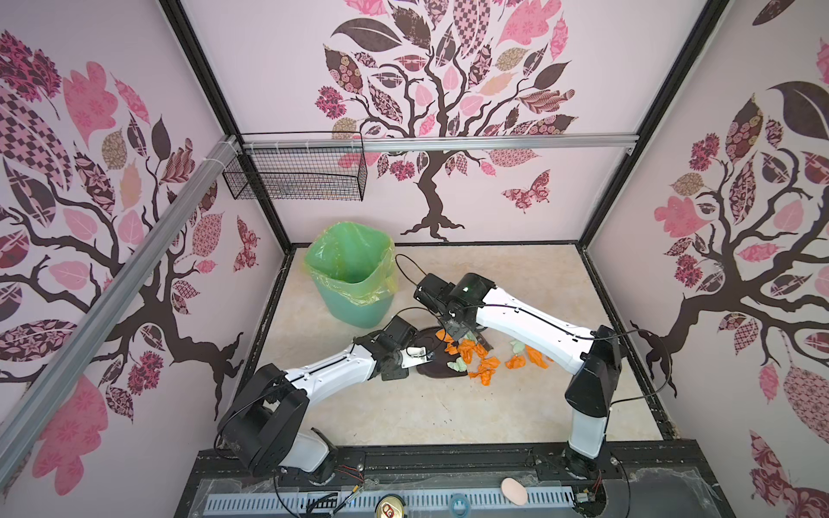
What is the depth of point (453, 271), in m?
1.16
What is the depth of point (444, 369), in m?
0.90
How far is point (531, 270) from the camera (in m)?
1.18
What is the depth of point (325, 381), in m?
0.50
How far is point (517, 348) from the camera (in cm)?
94.8
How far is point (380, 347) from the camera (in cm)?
65.1
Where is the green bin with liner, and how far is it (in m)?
(352, 266), 1.075 m
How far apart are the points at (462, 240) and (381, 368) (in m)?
0.75
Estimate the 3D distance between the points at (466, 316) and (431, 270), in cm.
58.8
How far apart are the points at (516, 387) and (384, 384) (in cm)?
37.5
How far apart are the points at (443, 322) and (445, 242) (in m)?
0.59
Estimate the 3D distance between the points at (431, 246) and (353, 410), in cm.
65.9
